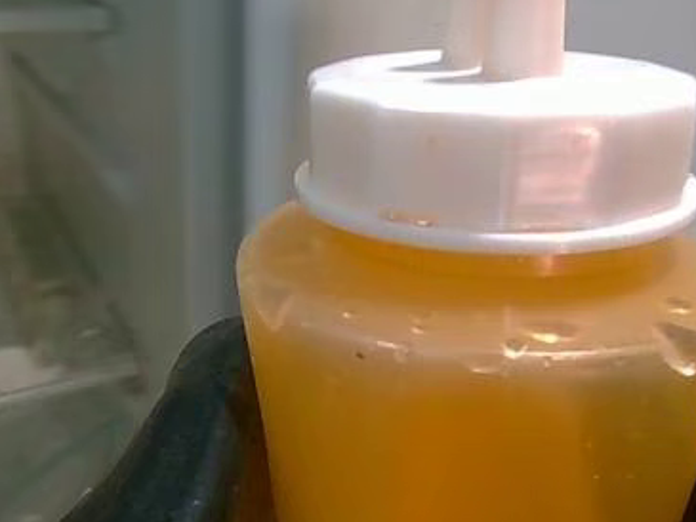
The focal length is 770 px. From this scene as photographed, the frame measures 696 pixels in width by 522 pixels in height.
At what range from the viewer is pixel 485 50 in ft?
0.21

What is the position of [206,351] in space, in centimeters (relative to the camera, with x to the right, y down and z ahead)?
(-1.4, 0.9, 7.7)

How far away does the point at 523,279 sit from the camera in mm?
60

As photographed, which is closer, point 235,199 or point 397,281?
point 397,281

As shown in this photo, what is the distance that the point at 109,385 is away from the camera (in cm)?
40.2

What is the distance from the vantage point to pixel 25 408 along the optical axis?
385 mm

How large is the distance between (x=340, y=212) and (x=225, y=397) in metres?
0.02

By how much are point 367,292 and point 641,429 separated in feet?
0.08

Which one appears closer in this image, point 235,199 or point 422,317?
point 422,317

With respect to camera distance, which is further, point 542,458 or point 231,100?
point 231,100

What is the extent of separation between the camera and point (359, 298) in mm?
61

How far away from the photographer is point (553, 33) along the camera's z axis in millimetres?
64

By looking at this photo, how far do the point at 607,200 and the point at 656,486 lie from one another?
24 millimetres

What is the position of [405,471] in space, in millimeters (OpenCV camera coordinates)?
(5, 17, 61)

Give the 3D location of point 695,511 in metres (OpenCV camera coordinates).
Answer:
(0.031, 0.022, 0.065)

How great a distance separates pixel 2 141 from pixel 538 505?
58.3cm

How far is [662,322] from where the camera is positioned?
0.194 ft

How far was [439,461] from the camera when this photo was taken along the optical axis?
5.9cm

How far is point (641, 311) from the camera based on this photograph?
60mm

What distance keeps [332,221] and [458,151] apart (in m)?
0.01

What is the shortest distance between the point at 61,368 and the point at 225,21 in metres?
0.23
